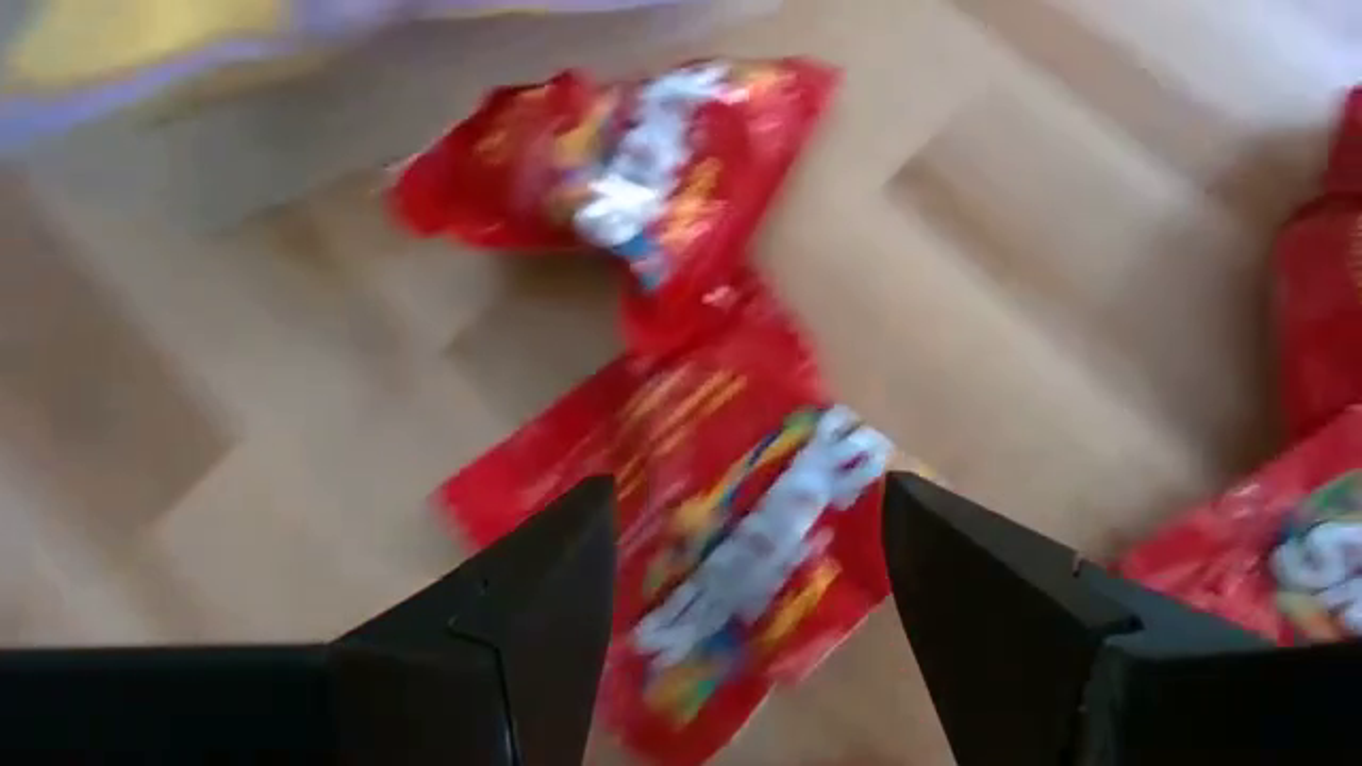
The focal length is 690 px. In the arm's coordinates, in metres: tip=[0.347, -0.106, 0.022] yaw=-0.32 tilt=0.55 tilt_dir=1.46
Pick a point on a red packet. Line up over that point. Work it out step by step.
Red packet: pixel (733, 511)
Going straight down, the gripper lands at: (764, 501)
Offset right in the picture ≈ -0.006 m
Offset up in the picture ≈ -0.002 m
Picture right, in the arm's axes = (cos(yaw), sin(yaw)) = (cos(-0.32), sin(-0.32)) = (0.949, -0.315)
Picture up, in the arm's axes = (-sin(yaw), cos(yaw)) = (0.315, 0.949)
Move = offset right * picture right + offset up * picture up = -0.006 * (0.949, -0.315) + (-0.002) * (0.315, 0.949) = (-0.006, 0.000) m
New position = tip + move = (0.347, -0.106) + (-0.006, 0.000) = (0.341, -0.106) m
Distance to move = sqrt((-0.006)^2 + 0.000^2) = 0.006 m
Lined up before the move (within 0.02 m)? 0.006 < 0.02, so yes
